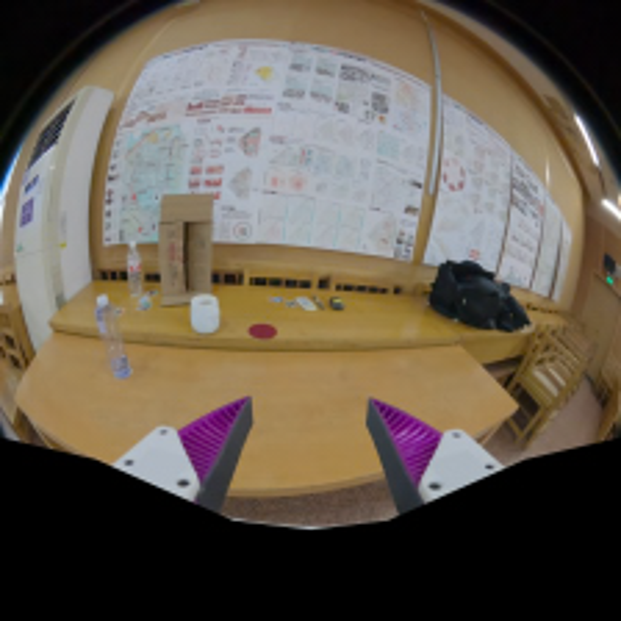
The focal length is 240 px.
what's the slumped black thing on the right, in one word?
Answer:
bag
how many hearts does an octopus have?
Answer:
an octopus has three hearts.
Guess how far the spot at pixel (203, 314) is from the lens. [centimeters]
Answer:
65.0 centimetres
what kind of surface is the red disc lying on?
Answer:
a wooden tabletop
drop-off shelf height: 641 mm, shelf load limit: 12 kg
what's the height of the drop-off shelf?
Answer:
the drop-off shelf height is 641 mm.
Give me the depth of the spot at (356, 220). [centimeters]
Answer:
110.4 centimetres
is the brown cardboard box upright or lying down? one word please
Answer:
upright
